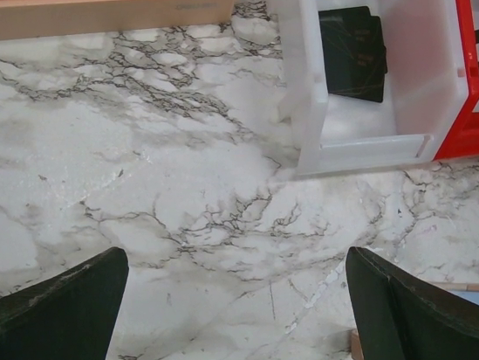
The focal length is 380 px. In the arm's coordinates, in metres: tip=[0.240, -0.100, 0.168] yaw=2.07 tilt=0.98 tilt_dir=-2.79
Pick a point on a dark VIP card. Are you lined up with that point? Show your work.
Dark VIP card: at (354, 50)
Spot straight below the gripper: (203, 249)
Error right in the image ≈ 0.130 m
Error up in the image ≈ 0.175 m
Image right, in the arm's axes = (cos(yaw), sin(yaw)) = (cos(2.07), sin(2.07)) = (-0.479, 0.878)
Image up, in the arm's axes = (-sin(yaw), cos(yaw)) = (-0.878, -0.479)
Move = error right · image right + error up · image up = 0.130 · (-0.479, 0.878) + 0.175 · (-0.878, -0.479) = (-0.216, 0.030) m
New position = tip + move = (0.240, -0.100) + (-0.216, 0.030) = (0.024, -0.070) m
Length of the move = √((-0.216)² + 0.030²) = 0.218 m
Lined up (within 0.02 m)? 0.218 ≥ 0.02, so no
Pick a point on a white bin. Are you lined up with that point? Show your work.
White bin: at (393, 125)
Spot straight below the gripper: (203, 249)
Error right in the image ≈ 0.169 m
Error up in the image ≈ 0.111 m
Image right, in the arm's axes = (cos(yaw), sin(yaw)) = (cos(2.07), sin(2.07)) = (-0.479, 0.878)
Image up, in the arm's axes = (-sin(yaw), cos(yaw)) = (-0.878, -0.479)
Move = error right · image right + error up · image up = 0.169 · (-0.479, 0.878) + 0.111 · (-0.878, -0.479) = (-0.178, 0.095) m
New position = tip + move = (0.240, -0.100) + (-0.178, 0.095) = (0.062, -0.005) m
Length of the move = √((-0.178)² + 0.095²) = 0.202 m
Lined up (within 0.02 m)? 0.202 ≥ 0.02, so no
